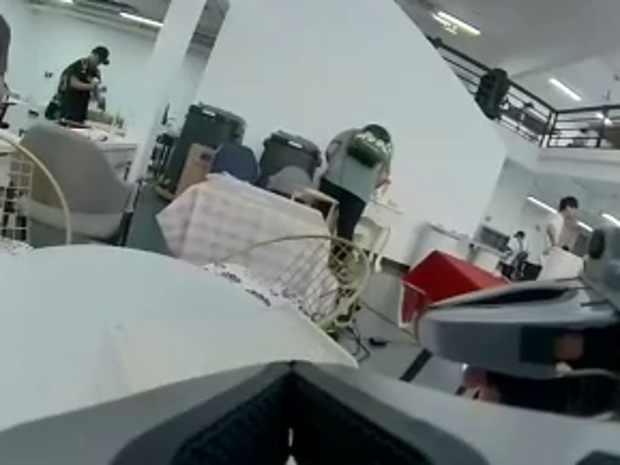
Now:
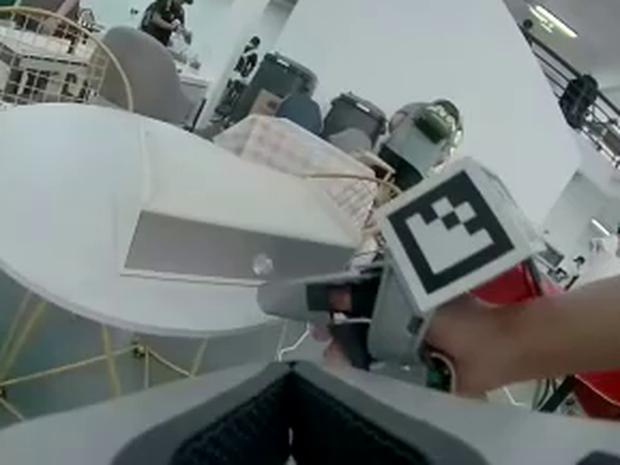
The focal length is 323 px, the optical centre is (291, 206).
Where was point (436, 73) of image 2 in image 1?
[357, 97]
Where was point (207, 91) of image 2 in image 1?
[136, 152]
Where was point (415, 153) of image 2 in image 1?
[353, 180]
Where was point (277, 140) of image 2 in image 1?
[223, 207]
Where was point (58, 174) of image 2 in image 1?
[31, 381]
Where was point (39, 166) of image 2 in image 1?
[7, 376]
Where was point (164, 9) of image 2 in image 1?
[80, 72]
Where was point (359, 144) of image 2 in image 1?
[298, 182]
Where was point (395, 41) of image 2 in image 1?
[314, 73]
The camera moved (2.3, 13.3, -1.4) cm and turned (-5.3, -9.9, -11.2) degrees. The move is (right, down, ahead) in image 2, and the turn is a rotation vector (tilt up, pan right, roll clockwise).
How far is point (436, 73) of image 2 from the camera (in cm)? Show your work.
Match in image 1: (357, 97)
Lens distortion: too large to triangulate
Estimated depth ~ 334.3 cm
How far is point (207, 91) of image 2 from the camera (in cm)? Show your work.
Match in image 1: (136, 152)
Lens distortion: too large to triangulate
Estimated depth ~ 303.8 cm
